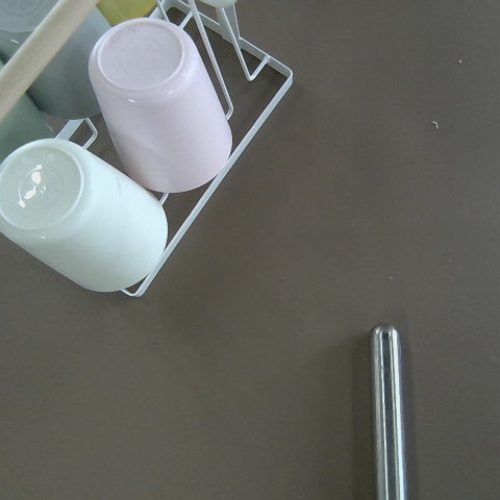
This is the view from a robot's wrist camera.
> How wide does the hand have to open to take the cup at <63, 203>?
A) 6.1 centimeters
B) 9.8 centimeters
A) 6.1 centimeters
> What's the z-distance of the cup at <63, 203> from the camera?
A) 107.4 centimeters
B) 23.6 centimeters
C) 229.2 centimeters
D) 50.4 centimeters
B) 23.6 centimeters
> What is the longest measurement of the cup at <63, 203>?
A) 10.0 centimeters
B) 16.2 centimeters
A) 10.0 centimeters
